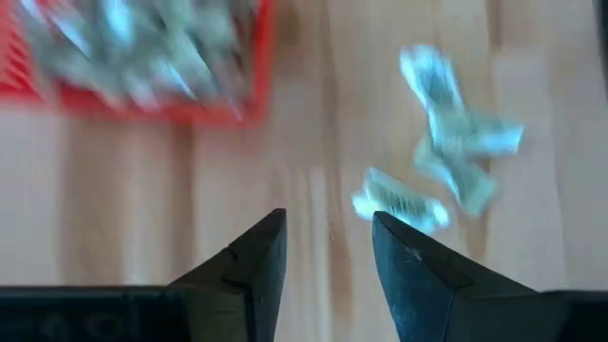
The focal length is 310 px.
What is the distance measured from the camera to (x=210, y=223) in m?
0.20

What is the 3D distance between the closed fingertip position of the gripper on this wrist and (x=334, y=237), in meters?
0.10

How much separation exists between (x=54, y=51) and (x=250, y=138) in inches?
4.64

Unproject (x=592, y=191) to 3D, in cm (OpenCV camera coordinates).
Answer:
(21.6, 1.3, 23.0)

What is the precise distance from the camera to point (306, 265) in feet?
0.68

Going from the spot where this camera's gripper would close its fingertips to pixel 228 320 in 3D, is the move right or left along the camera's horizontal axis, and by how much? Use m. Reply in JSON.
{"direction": "left", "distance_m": 0.022}

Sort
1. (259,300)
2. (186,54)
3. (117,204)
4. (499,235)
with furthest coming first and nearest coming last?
(499,235) > (117,204) > (186,54) > (259,300)

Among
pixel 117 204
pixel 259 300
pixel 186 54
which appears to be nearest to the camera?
pixel 259 300

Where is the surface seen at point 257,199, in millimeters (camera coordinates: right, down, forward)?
(-33, 18, 208)

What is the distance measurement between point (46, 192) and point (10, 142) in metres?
0.04

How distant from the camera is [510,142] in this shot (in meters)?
0.22

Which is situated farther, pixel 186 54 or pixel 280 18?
pixel 280 18

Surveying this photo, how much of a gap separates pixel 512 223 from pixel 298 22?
0.702 ft

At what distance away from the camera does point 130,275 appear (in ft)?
0.65

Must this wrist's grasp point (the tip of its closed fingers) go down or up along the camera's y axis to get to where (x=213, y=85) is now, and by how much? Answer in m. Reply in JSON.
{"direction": "up", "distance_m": 0.071}

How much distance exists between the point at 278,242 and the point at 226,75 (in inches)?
5.28

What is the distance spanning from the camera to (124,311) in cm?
3.6

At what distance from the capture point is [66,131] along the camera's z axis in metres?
0.20

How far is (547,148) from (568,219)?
55 millimetres

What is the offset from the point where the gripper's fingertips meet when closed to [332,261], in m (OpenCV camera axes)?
(0.007, 0.041, 0.099)

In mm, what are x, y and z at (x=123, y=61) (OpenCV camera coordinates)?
(-101, -63, 169)

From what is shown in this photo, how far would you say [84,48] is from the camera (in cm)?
16.7

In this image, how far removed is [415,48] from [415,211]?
0.395 ft

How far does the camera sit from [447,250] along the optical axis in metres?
0.07

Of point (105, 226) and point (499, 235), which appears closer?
point (105, 226)

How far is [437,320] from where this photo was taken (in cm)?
6.5

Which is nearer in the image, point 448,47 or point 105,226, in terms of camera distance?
point 105,226
